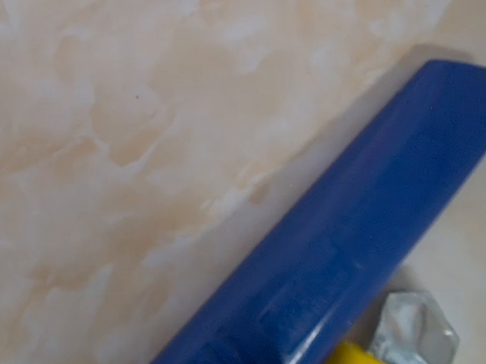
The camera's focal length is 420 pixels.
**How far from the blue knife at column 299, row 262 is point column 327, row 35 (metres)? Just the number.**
0.055

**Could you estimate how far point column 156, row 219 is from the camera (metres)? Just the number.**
0.113

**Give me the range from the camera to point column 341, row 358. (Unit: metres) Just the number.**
0.116

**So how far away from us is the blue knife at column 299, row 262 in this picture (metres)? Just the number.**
0.108

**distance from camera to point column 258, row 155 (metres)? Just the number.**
0.118

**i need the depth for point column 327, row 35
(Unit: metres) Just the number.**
0.120

